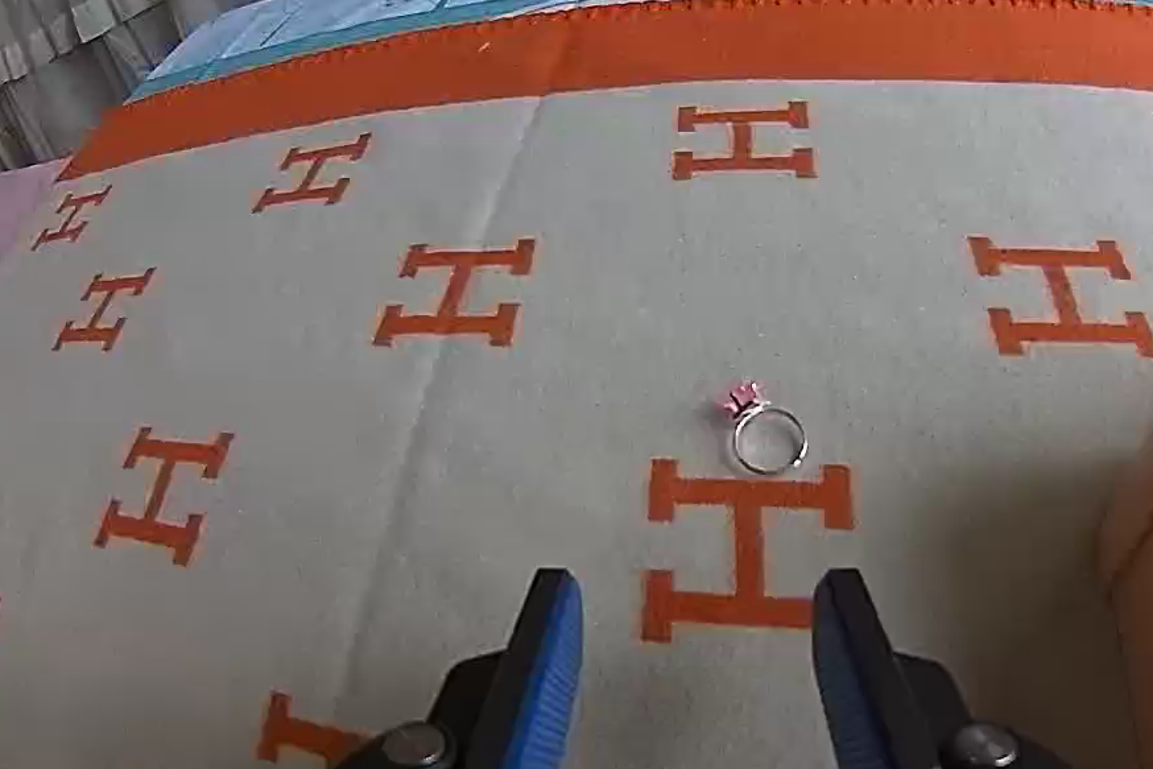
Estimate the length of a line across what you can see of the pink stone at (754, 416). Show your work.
Actual size ≈ 2.4 cm
Edge pixels: (739, 385), (783, 473)
Size in pixels = √((783 - 739)² + (473 - 385)²) = 98 px
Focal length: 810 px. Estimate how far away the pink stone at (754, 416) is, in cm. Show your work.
Distance = focal length · actual size / size in pixels = 810 · 2.4 / 98 = 19.8 cm
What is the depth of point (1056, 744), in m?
0.13
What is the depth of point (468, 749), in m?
0.08
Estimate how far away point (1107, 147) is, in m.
0.24
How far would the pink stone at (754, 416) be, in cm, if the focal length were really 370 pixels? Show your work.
Distance = focal length · actual size / size in pixels = 370 · 2.4 / 98 = 9.1 cm
